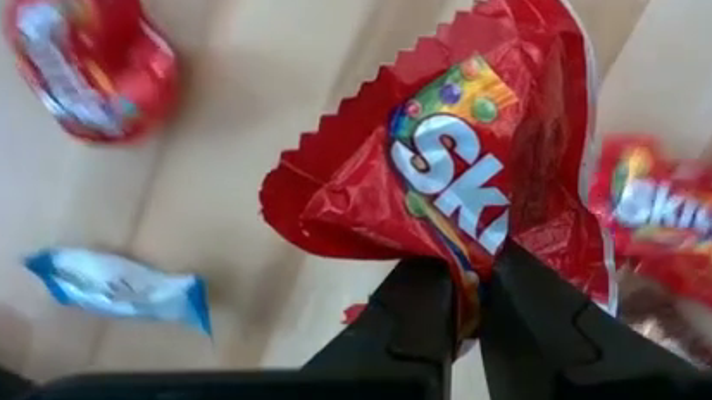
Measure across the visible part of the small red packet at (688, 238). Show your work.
Actual span ≈ 4.8 cm
Edge pixels: (685, 296), (694, 162)
Span in the image = √((694 − 685)² + (296 − 162)²) = 134 px
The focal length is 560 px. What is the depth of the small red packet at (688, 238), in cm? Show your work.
Distance from the camera = focal length × actual span ÷ span in the image = 560 × 4.8 ÷ 134 = 20.1 cm
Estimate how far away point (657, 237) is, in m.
0.186
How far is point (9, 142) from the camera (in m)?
0.233
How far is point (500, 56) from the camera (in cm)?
9.6
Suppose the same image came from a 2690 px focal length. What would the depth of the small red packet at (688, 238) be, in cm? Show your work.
Distance from the camera = focal length × actual span ÷ span in the image = 2690 × 4.8 ÷ 134 = 96.4 cm
